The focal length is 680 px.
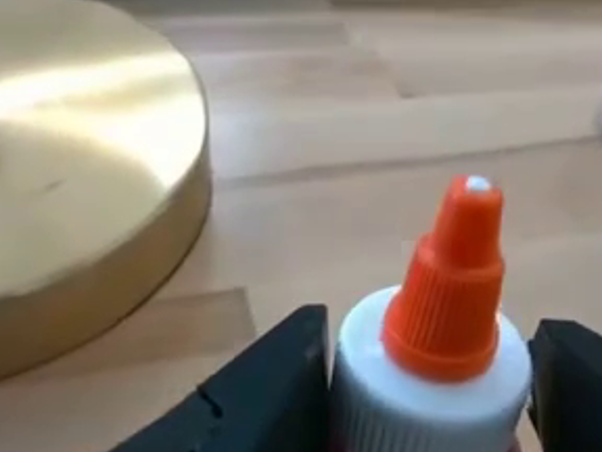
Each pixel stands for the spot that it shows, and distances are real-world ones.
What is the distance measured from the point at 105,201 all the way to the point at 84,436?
0.205 ft

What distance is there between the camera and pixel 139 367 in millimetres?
195

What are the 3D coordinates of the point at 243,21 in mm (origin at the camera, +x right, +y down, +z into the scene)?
(-26, -96, 325)

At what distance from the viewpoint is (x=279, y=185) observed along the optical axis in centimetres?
24.9

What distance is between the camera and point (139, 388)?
0.625 ft

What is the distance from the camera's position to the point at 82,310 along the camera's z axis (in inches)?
7.48

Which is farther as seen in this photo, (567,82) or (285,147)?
(567,82)

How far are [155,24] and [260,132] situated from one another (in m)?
0.090

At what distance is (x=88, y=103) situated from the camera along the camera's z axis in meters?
0.224

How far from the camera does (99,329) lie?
199mm

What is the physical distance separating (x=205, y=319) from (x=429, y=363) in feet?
0.422

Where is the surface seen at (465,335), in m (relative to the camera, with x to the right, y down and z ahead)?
(0.021, 0.014, 0.085)

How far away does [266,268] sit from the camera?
22.1 centimetres

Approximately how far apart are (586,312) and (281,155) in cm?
12.4

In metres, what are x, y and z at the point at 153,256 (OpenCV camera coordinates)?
(-0.042, 0.009, 0.201)

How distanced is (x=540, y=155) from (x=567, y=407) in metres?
0.201

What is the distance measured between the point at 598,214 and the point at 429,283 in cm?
19.4

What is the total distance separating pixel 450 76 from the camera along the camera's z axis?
30.8cm

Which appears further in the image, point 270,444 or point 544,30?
point 544,30

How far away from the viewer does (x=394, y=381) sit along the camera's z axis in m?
0.088

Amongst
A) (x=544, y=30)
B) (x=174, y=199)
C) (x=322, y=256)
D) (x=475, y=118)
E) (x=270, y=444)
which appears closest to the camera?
(x=270, y=444)

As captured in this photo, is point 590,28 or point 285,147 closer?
point 285,147

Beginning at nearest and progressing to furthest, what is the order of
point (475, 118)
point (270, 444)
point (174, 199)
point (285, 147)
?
point (270, 444)
point (174, 199)
point (285, 147)
point (475, 118)
